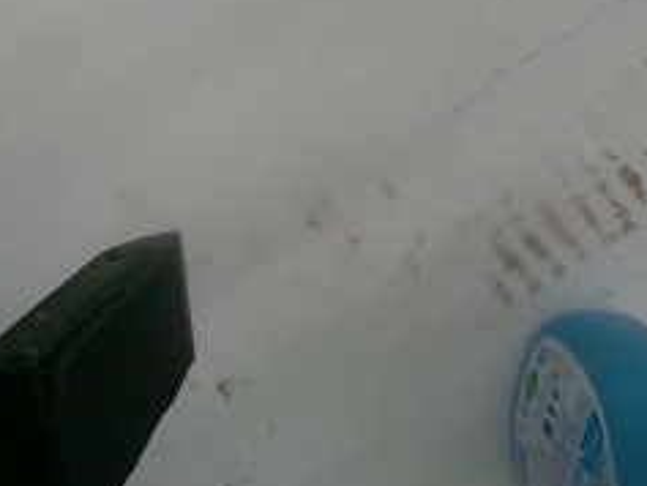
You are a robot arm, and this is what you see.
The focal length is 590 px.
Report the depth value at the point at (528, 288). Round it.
approximately 23 centimetres
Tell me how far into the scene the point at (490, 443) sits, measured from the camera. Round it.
approximately 24 centimetres
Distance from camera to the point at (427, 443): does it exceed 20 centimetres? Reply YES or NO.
YES
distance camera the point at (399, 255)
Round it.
approximately 23 centimetres
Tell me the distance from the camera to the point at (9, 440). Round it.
approximately 7 centimetres
